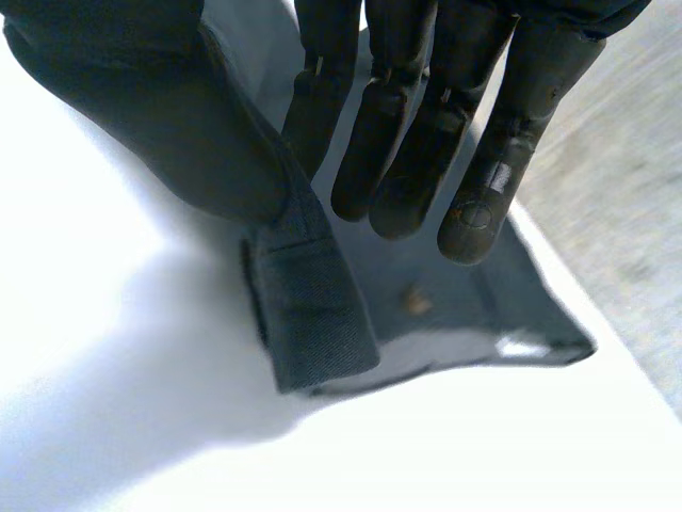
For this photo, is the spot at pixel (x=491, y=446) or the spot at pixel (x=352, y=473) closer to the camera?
the spot at pixel (x=352, y=473)
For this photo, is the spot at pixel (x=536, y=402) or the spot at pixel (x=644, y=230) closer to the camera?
the spot at pixel (x=536, y=402)
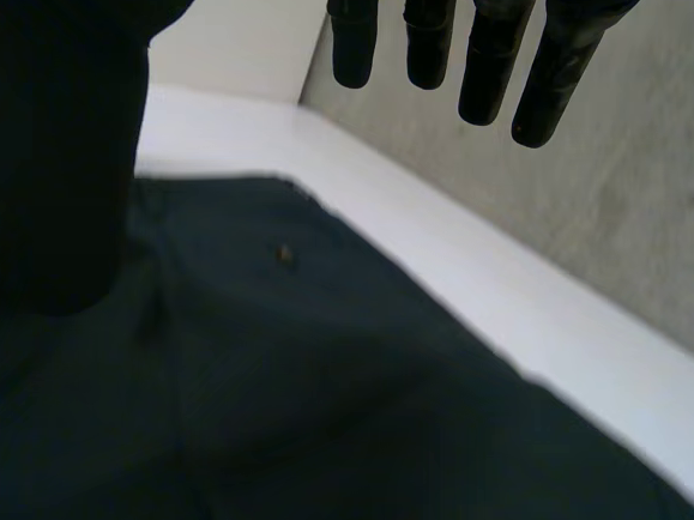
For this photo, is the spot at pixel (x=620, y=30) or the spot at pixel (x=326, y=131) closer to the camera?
the spot at pixel (x=620, y=30)
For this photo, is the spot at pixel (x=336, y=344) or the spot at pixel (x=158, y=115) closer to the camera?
the spot at pixel (x=336, y=344)
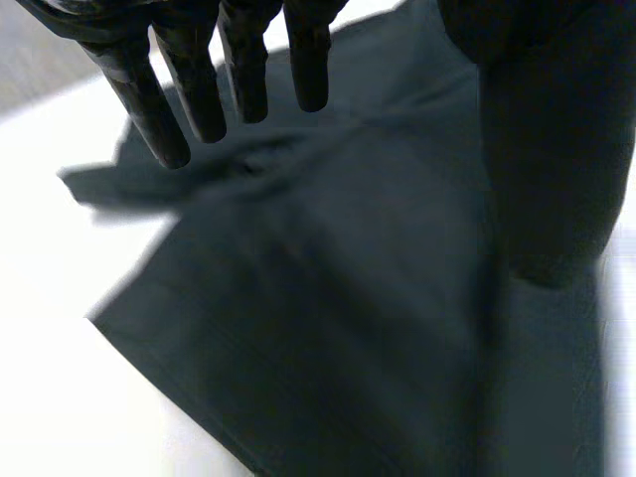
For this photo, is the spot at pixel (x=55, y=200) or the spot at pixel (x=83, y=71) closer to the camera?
the spot at pixel (x=55, y=200)
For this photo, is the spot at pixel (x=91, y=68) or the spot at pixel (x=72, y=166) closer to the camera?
the spot at pixel (x=72, y=166)
